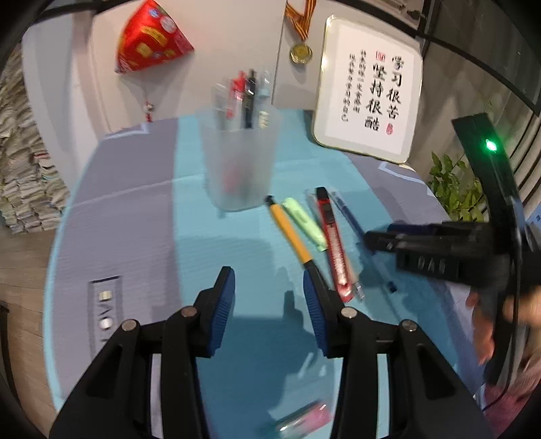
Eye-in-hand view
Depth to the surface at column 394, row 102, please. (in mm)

About 267 millimeters.

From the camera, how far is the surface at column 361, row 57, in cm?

About 23.4 centimeters.

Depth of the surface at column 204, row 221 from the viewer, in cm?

About 20.3 centimeters.

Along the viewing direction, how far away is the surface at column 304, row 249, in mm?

About 189 millimeters.

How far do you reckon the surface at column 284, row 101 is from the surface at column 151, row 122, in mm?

About 410 millimeters.

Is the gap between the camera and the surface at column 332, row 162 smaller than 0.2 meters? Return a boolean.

False

